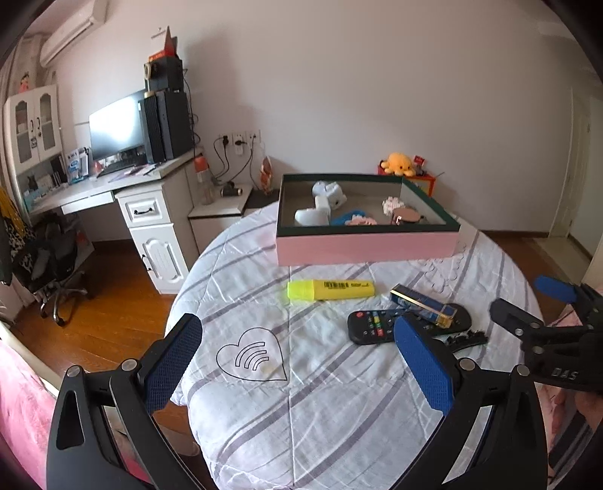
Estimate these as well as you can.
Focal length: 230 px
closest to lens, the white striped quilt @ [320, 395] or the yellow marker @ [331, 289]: the white striped quilt
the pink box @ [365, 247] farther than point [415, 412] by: 6.4 inches
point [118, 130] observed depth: 38.8 inches
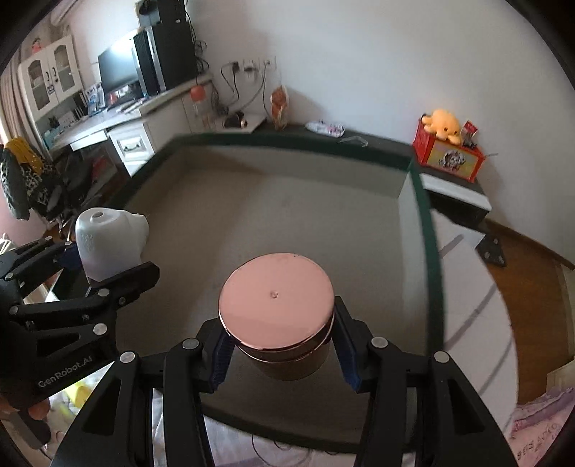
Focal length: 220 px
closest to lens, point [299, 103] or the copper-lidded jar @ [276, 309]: the copper-lidded jar @ [276, 309]
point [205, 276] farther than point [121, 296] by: 2.9 inches
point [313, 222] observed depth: 7.9 inches
